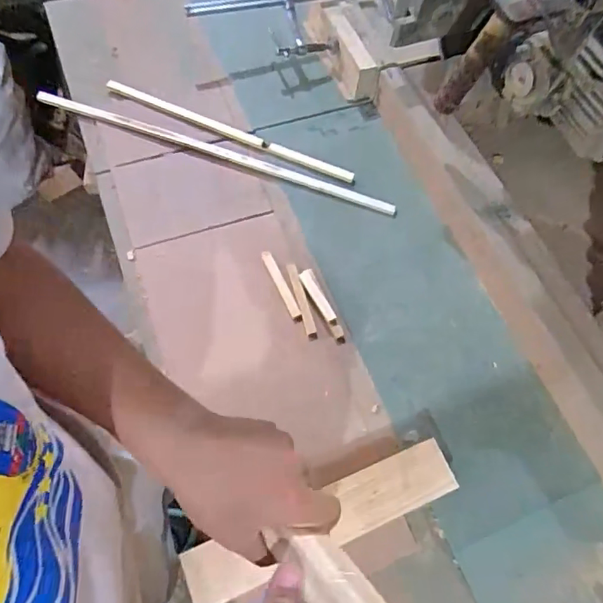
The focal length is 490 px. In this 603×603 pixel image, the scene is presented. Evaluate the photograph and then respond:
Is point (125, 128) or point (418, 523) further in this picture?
point (125, 128)

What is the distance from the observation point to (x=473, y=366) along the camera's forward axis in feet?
2.07

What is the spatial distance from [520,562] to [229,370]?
0.41 m

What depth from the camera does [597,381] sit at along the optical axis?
22.63 inches

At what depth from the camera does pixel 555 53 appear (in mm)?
613

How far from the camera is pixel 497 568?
1.828 ft

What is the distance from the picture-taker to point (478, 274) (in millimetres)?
679

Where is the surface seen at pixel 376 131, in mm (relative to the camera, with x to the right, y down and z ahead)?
(118, -268, 781)

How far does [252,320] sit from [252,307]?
0.02 m

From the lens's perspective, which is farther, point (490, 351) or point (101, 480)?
point (490, 351)

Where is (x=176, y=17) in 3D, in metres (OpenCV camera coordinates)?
(-0.203, -0.462, 0.804)

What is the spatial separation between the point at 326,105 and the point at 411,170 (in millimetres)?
203

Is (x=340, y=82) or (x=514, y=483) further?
(x=340, y=82)

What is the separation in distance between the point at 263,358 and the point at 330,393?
0.319ft

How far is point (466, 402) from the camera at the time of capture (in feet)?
2.03

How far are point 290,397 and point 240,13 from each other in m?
0.63

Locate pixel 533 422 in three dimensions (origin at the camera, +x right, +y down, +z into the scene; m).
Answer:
(0.280, 0.146, 0.596)

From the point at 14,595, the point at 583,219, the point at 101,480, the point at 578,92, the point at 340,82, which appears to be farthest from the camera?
the point at 340,82

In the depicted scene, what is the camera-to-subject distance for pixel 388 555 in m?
0.56

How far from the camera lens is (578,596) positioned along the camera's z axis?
552mm

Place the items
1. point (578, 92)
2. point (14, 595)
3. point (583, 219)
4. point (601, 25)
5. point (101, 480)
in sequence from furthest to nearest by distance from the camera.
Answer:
point (583, 219), point (578, 92), point (601, 25), point (101, 480), point (14, 595)

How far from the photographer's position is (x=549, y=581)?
55.5 centimetres

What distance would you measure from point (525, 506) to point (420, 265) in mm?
330
